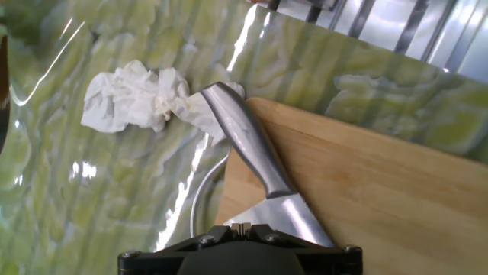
Of two statements, 'the bamboo cutting board at pixel 395,194 is left of the centre' and 'the bamboo cutting board at pixel 395,194 is right of the centre', which is true, the first or the second?
Answer: the second
Is the claim 'the white tissue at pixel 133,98 is not on the right side of the photo' correct?
Answer: yes
Does a tool sliding straight from the white tissue to the handle move toward the image's left edge?
Answer: no
